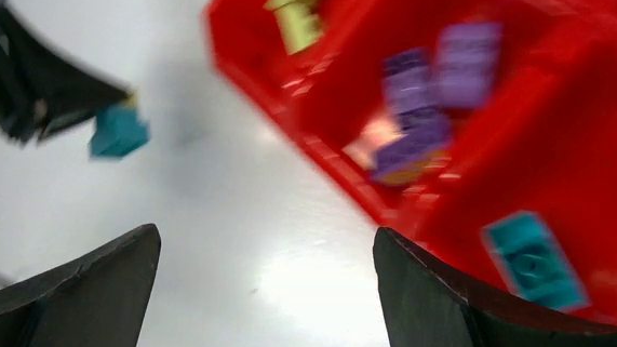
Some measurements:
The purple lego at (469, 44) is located 22.4 cm from the end effector's fingertips.
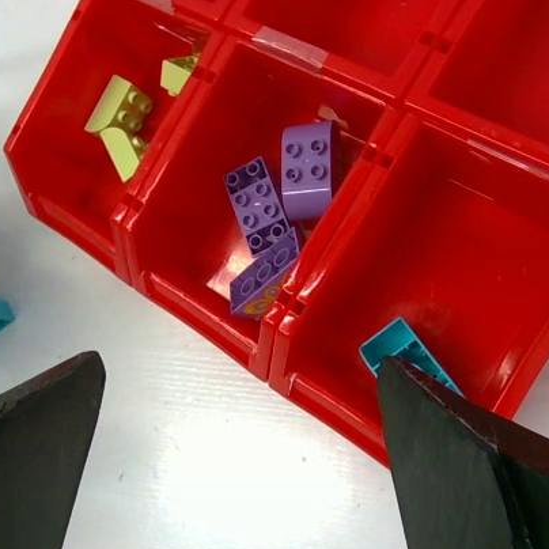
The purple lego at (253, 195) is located 23.2 cm from the end effector's fingertips.
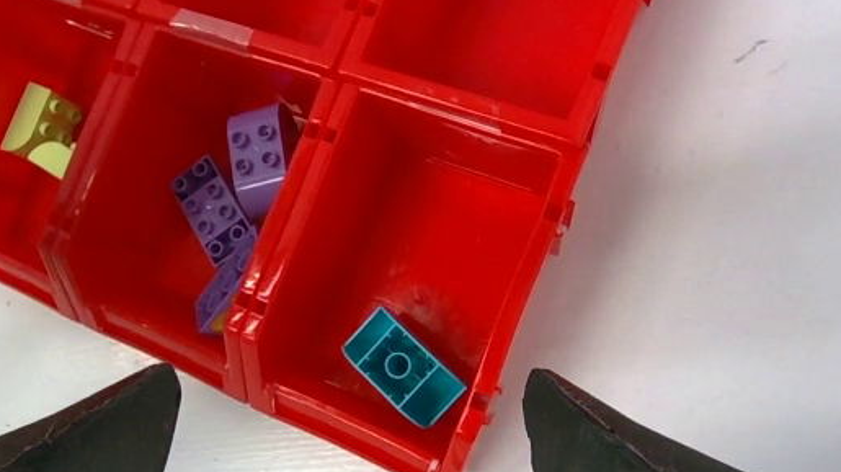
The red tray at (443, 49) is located 28.2 cm from the end effector's fingertips.
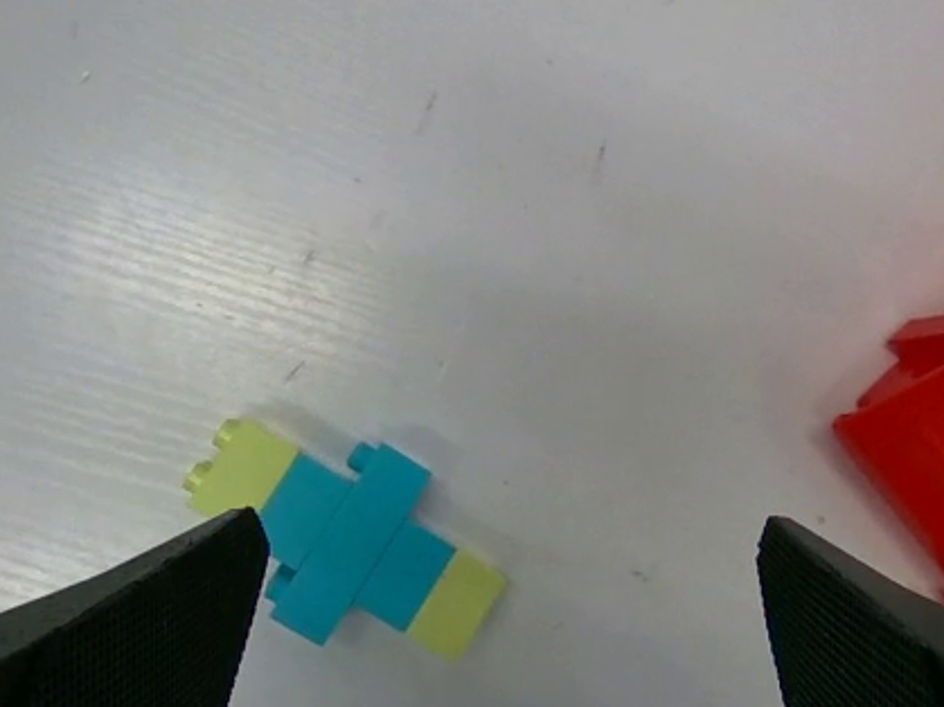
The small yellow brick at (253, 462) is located 14.2 cm from the end effector's fingertips.
